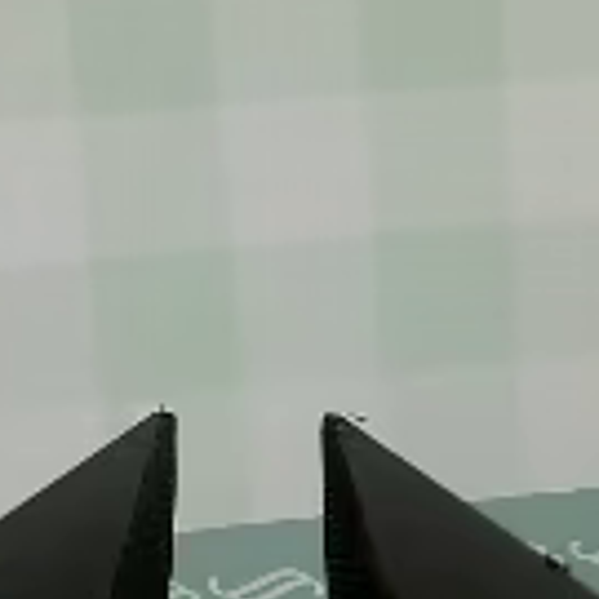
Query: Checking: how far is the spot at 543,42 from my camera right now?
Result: 29.4 centimetres.
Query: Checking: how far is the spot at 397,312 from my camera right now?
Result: 29.7 centimetres.
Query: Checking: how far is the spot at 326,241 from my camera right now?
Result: 29.3 centimetres.
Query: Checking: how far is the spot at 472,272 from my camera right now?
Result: 29.8 centimetres.
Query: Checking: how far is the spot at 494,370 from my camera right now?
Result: 30.1 centimetres.
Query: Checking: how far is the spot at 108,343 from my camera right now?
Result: 29.0 centimetres.
